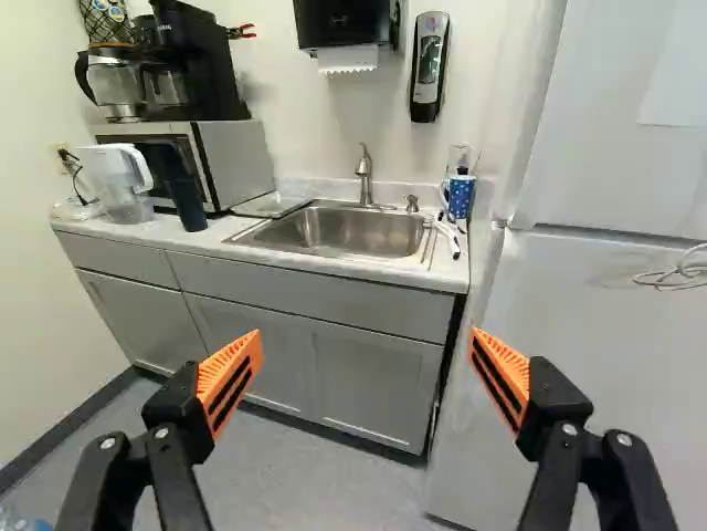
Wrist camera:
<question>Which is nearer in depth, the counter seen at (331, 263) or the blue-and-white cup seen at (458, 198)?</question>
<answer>counter</answer>
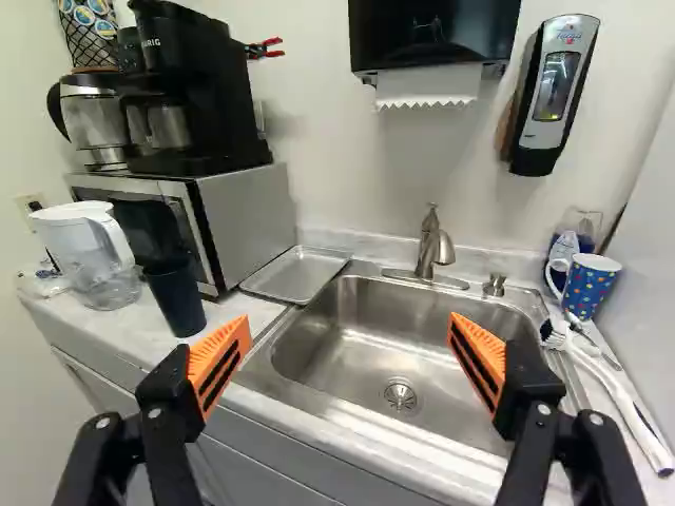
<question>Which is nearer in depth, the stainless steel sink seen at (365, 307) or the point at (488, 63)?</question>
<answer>point at (488, 63)</answer>
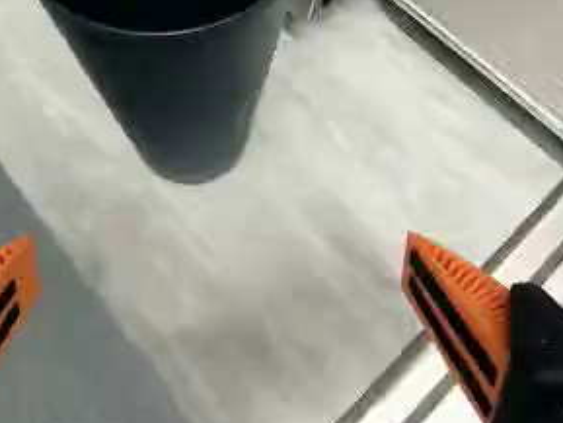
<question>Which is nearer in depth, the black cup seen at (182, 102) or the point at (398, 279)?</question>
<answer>black cup seen at (182, 102)</answer>
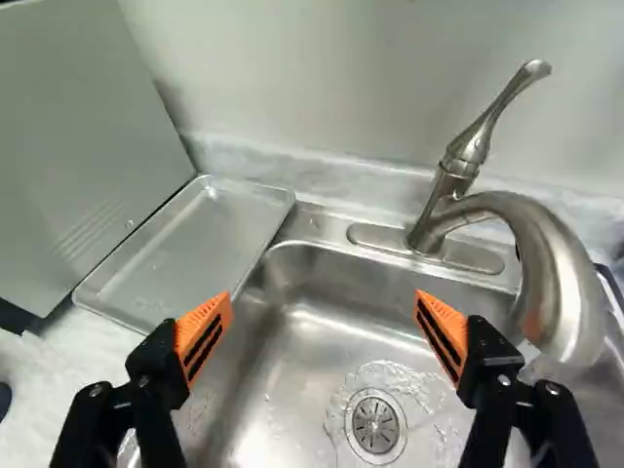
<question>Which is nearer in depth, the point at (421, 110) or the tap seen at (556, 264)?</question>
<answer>tap seen at (556, 264)</answer>
